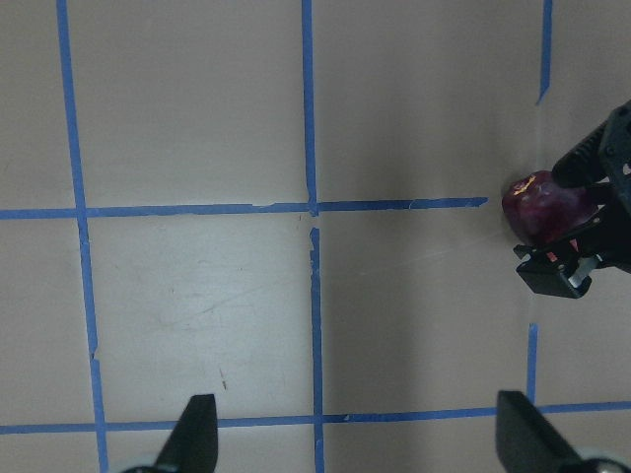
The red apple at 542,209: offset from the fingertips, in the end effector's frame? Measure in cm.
Right: 19 cm / up: 5 cm / forward: 27 cm.
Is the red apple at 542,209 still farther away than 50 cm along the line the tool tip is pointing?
No.
